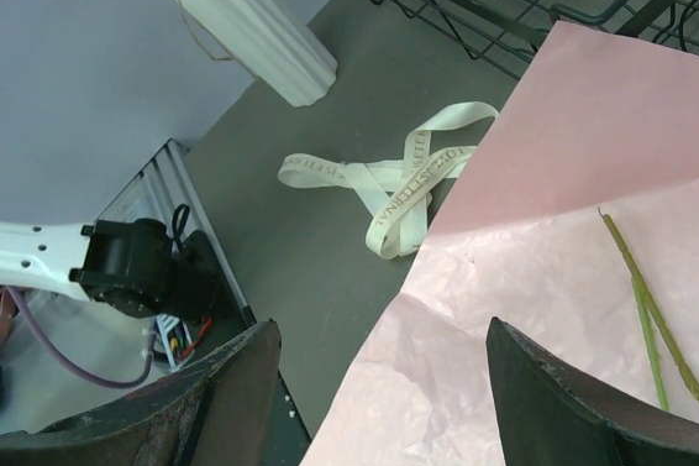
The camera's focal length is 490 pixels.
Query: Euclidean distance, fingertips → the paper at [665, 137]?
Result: 0.274 meters
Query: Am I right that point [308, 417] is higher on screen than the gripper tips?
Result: no
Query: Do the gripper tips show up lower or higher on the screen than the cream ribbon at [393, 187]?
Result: lower
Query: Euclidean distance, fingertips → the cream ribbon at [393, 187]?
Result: 0.363 meters
